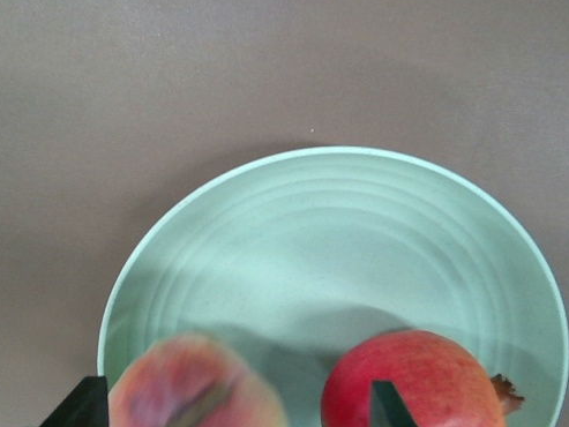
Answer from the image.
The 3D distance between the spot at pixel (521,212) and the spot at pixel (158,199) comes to 0.183 m.
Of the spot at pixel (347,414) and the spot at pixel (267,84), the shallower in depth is the spot at pixel (347,414).
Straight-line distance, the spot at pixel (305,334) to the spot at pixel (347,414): 0.060 m.
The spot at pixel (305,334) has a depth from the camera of 0.233 m.
